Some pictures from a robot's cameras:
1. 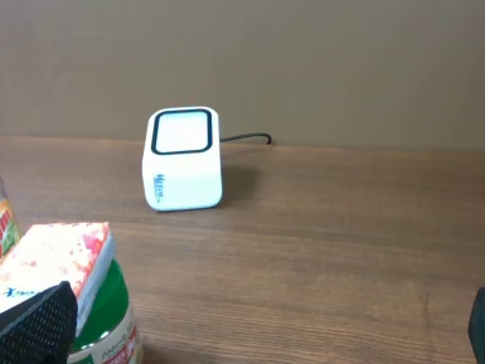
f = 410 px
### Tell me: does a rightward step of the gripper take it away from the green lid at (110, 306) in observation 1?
Yes

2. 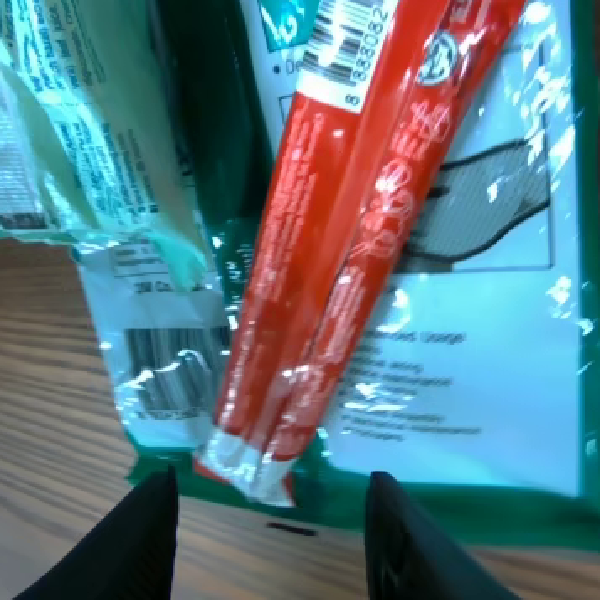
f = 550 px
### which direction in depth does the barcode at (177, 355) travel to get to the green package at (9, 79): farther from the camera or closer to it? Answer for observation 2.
Closer

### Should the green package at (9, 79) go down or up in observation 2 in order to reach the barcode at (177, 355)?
Down

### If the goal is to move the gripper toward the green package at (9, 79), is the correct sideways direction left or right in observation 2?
Left

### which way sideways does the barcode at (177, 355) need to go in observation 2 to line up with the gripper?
Right

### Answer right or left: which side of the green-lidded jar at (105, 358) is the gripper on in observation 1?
Right

